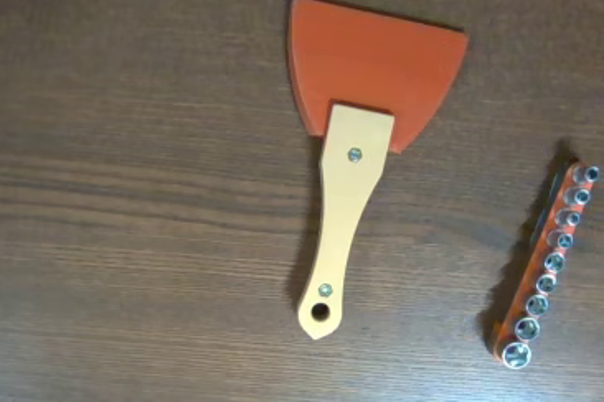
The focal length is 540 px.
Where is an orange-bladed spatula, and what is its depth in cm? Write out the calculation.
Location: (375, 61)
Edge pixels: (311, 334), (381, 15)
Size in the image = √((381 - 311)² + (334 - 15)²) = 327 px
Real size ≈ 18.0 cm
Distance = focal length · real size / size in the image = 540 · 18.0 / 327 = 29.7 cm
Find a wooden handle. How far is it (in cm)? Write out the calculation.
Location: (362, 127)
Edge pixels: (311, 336), (363, 111)
Size in the image = √((363 - 311)² + (336 - 111)²) = 231 px
Real size ≈ 12.7 cm
Distance = focal length · real size / size in the image = 540 · 12.7 / 231 = 29.7 cm
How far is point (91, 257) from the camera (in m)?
0.316
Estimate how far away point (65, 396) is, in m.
0.328
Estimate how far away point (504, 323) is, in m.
0.309
